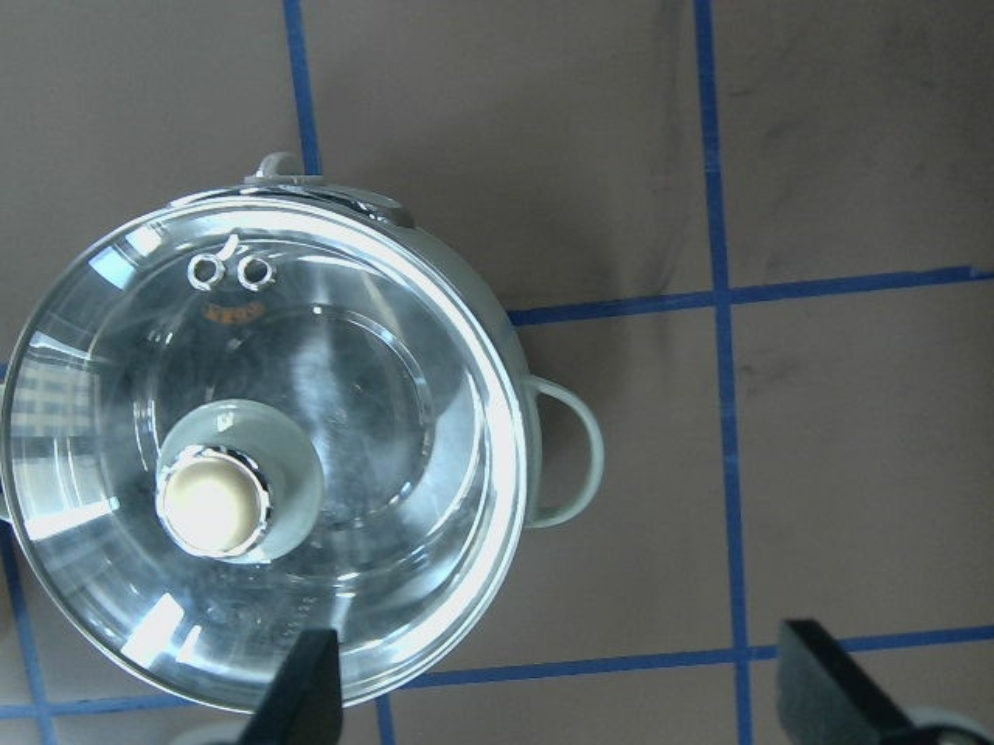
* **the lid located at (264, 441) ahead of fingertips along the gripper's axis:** 12.9 cm
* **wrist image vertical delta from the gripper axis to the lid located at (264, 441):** 1.9 cm up
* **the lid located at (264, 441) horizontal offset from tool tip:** 10.6 cm to the left
